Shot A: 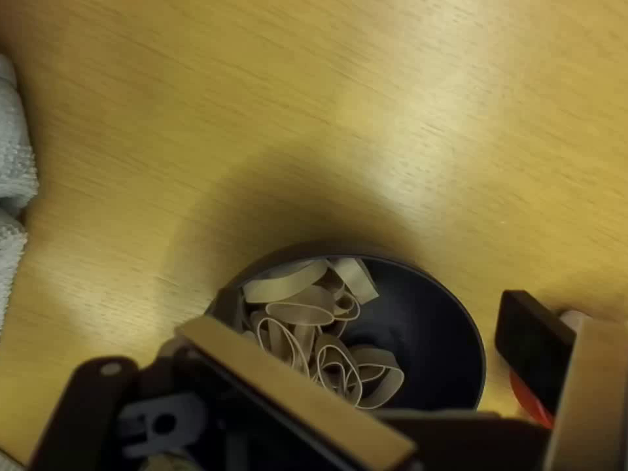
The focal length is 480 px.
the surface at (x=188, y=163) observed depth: 0.28 metres
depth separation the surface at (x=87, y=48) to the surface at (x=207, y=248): 0.05 metres
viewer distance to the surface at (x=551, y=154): 0.29 metres
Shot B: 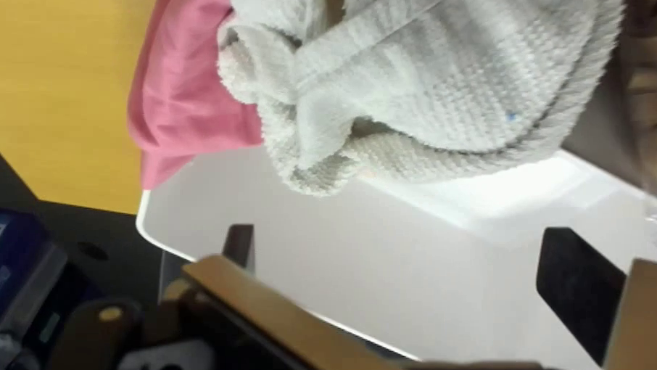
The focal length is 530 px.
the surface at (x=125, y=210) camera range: 0.82 metres
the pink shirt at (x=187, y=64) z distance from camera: 0.28 metres
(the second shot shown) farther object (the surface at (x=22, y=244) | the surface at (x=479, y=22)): The surface at (x=22, y=244)
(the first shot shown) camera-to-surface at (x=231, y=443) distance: 0.09 metres
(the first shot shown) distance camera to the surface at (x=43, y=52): 0.25 metres
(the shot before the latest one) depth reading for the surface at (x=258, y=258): 0.31 metres
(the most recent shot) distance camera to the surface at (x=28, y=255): 3.59 metres
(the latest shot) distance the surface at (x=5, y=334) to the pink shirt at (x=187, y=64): 3.94 metres
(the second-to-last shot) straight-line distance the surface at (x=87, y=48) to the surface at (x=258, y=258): 0.15 metres
